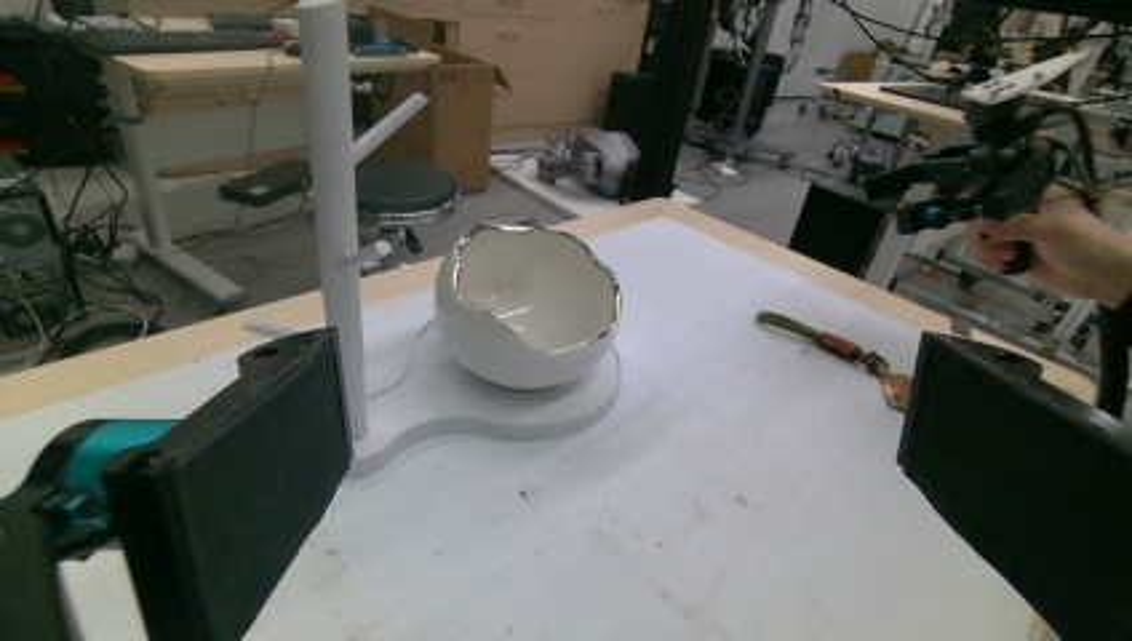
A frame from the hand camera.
Checking: how far is the white egg-shaped bowl from my camera right now in millimeters?
466

I'm about to grab the white egg-shaped bowl. How wide is it in millimeters?
133

